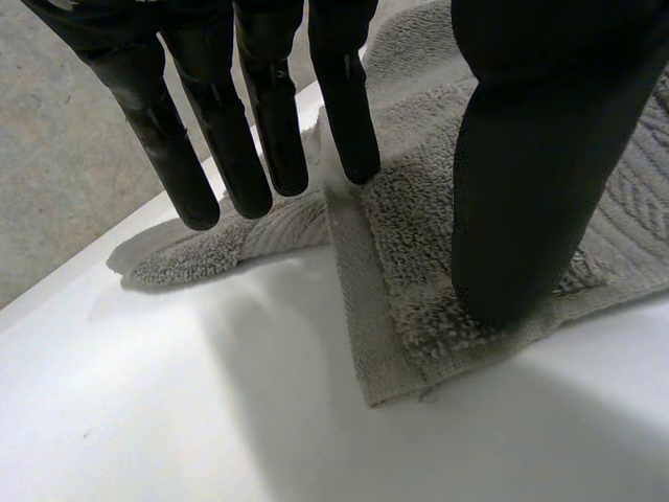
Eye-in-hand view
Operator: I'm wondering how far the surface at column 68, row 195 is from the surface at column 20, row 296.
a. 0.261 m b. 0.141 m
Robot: b.
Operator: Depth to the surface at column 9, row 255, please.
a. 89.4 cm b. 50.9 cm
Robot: b.
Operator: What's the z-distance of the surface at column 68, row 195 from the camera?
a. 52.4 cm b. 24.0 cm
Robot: a.
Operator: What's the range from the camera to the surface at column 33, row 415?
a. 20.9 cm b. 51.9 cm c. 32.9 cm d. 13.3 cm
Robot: a.
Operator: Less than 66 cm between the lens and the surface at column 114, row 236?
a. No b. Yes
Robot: b.
